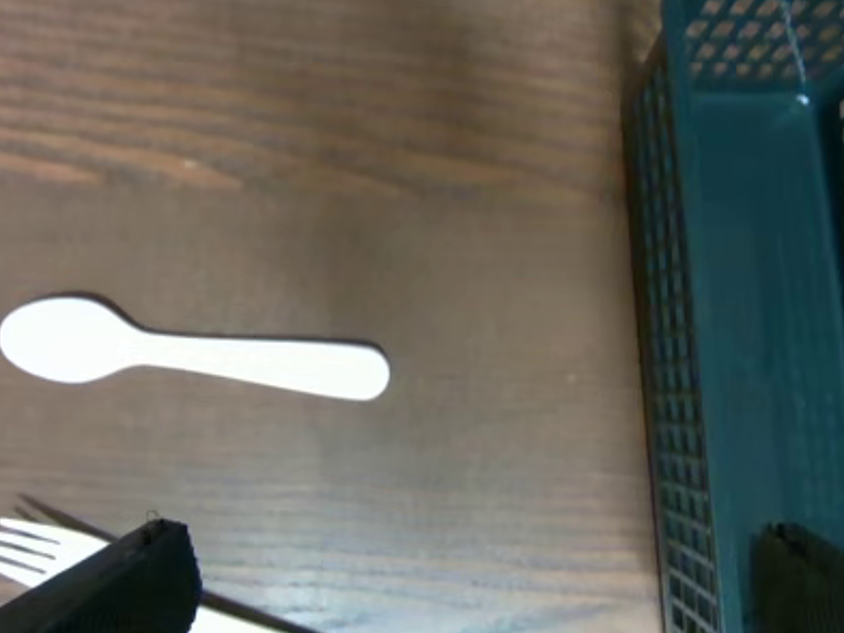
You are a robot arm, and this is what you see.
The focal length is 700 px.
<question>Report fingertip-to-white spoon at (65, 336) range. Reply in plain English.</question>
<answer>10.1 inches from the fingertips.</answer>
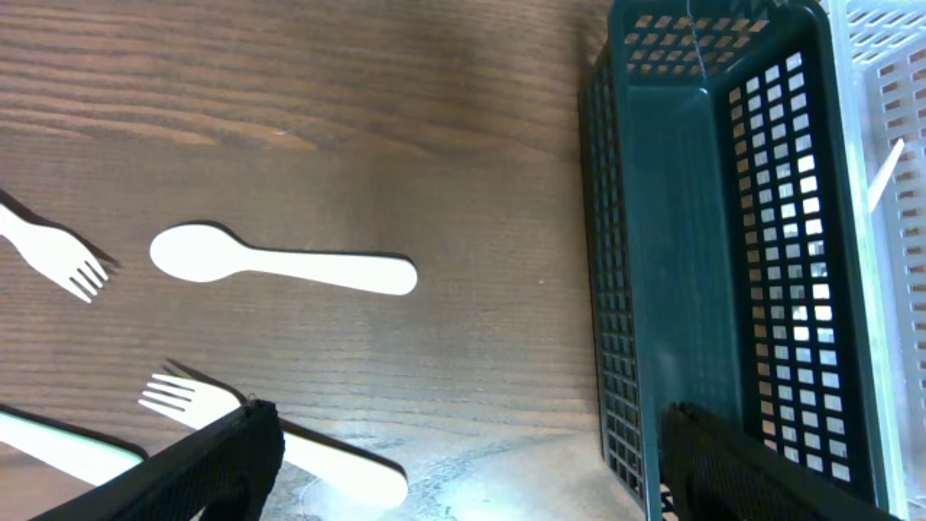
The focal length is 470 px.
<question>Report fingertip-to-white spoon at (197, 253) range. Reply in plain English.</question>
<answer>10.0 inches from the fingertips.</answer>
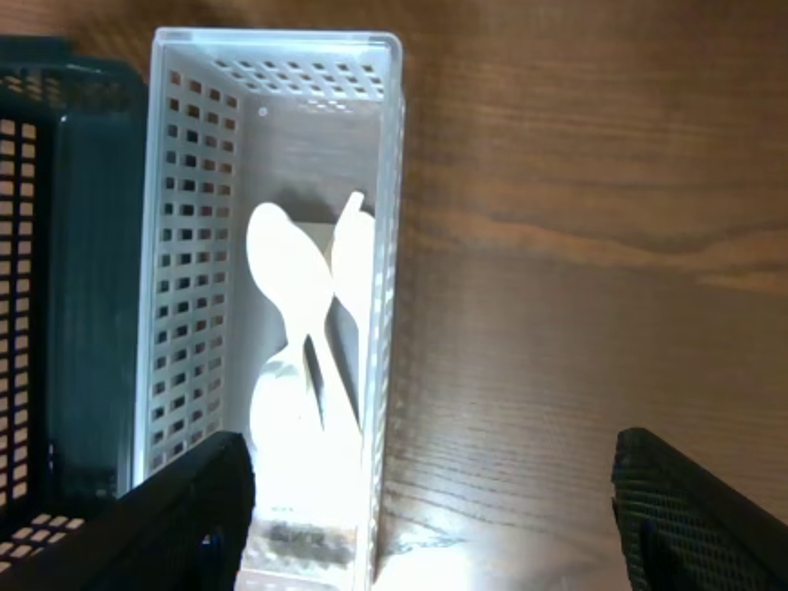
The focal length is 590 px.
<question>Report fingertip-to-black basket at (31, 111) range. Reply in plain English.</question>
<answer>14.8 inches from the fingertips.</answer>
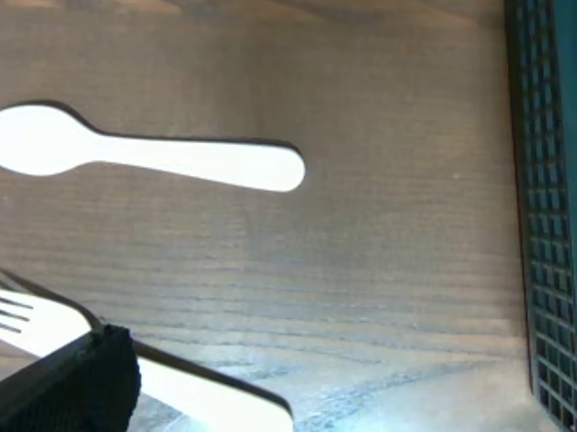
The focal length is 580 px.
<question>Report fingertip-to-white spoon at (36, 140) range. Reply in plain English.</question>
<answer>10.0 inches from the fingertips.</answer>
